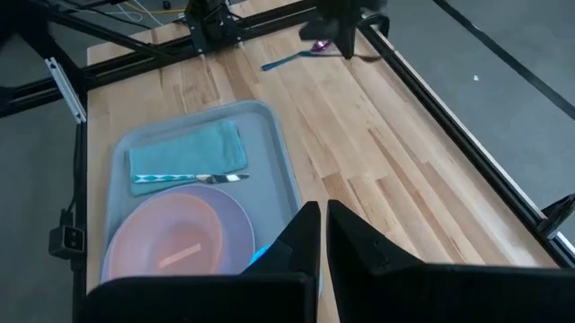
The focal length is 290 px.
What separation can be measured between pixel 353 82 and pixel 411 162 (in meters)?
0.243

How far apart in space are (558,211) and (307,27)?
493 millimetres

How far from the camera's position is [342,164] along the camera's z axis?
570 millimetres

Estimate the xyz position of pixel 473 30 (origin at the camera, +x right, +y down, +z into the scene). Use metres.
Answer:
(1.287, -0.954, 2.062)

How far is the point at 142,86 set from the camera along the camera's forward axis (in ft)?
2.441

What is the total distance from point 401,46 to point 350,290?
2296mm

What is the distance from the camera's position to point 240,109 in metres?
0.650

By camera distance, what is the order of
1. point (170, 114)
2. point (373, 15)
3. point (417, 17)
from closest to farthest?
point (170, 114) < point (373, 15) < point (417, 17)

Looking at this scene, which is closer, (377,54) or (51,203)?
(377,54)

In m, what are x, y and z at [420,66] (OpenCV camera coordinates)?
(0.845, -0.648, 1.934)

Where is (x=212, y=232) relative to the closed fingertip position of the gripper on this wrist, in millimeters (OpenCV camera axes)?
(-150, 101, 382)

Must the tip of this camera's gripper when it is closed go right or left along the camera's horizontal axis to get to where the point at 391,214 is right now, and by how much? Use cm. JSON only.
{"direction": "right", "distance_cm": 16.0}

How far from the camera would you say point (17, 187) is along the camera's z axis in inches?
65.22

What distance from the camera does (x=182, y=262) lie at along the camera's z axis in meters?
0.482

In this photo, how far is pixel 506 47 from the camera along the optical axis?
1.944 m

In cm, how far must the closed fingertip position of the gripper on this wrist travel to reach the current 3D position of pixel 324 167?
46.3

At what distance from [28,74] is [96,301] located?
9.925 ft

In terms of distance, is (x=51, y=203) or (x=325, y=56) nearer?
(x=325, y=56)

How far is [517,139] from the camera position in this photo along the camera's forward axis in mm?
1562

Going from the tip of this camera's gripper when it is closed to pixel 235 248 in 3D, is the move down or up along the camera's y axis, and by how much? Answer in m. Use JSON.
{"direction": "down", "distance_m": 0.123}

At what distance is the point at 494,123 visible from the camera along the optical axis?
1.629 meters

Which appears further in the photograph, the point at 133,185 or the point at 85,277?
the point at 133,185

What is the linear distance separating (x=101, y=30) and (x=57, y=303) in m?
1.295

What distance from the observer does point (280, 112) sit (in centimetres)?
65.5

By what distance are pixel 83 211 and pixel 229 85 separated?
0.413 m

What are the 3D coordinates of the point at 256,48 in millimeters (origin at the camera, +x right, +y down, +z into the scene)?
(-103, -311, 783)

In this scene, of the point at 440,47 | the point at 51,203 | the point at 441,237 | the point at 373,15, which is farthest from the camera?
the point at 440,47
